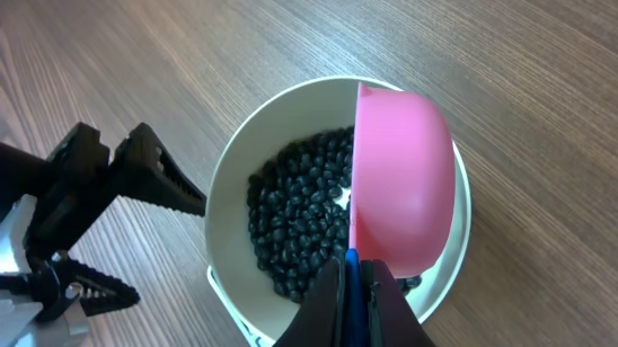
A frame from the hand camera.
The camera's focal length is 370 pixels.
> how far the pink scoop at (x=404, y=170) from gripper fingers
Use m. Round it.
roughly 0.04 meters
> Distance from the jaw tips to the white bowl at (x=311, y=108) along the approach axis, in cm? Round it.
roughly 18 centimeters
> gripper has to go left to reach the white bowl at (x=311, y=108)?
yes
